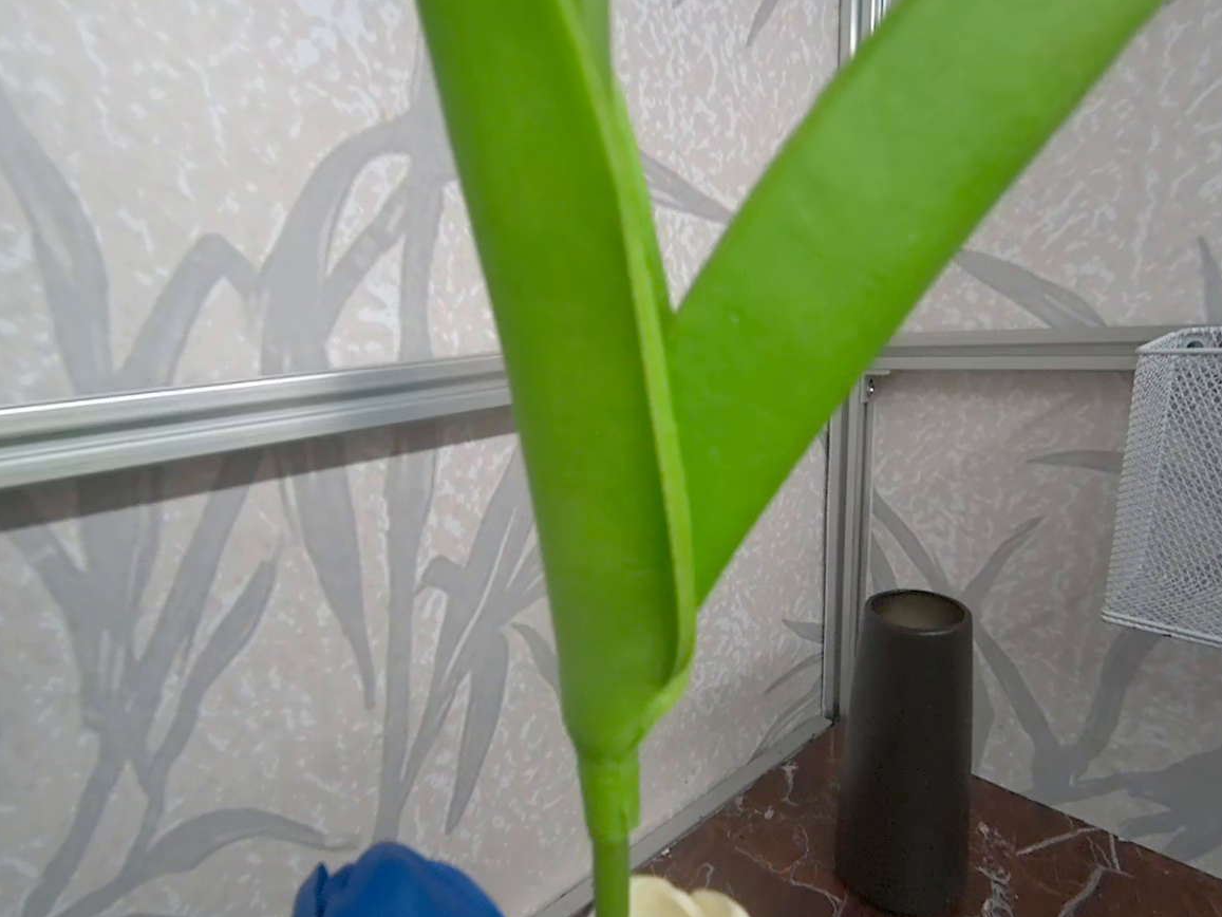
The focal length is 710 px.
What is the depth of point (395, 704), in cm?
46.9
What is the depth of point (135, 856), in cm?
38.1
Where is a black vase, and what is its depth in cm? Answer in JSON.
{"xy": [899, 847], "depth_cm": 50.8}
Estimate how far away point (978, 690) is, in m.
0.710
